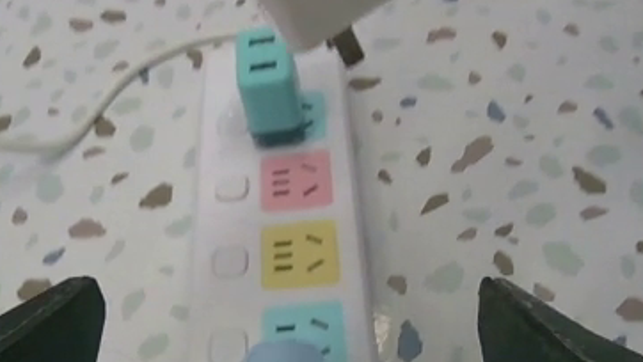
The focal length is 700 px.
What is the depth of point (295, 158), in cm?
34.3
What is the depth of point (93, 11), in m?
0.483
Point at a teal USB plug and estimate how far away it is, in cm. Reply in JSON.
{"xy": [272, 107], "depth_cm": 32.5}
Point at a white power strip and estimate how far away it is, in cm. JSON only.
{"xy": [292, 196], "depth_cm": 32.9}
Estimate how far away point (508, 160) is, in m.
0.368
